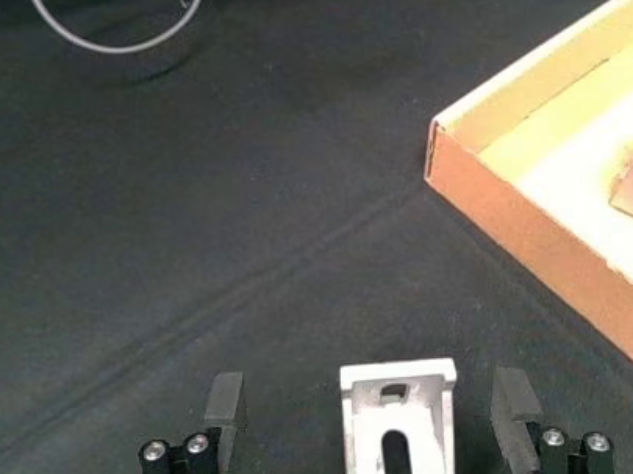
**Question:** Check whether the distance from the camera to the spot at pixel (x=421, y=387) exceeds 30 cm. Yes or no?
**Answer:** No

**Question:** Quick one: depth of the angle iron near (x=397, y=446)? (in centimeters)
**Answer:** ~21.5 cm

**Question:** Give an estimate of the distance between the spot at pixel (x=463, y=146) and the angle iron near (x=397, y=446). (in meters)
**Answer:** ~0.115 m

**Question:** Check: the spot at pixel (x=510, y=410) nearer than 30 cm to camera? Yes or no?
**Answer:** Yes

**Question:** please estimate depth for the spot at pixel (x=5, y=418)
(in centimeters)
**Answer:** ~22.9 cm

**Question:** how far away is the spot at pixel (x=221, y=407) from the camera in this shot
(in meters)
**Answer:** ~0.151 m

